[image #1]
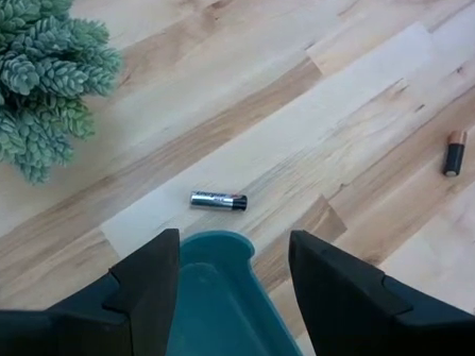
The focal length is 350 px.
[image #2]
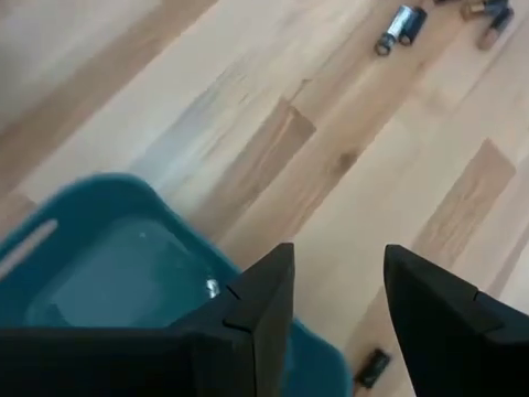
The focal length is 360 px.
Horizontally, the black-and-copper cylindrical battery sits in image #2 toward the right.
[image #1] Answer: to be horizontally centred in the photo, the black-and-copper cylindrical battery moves left.
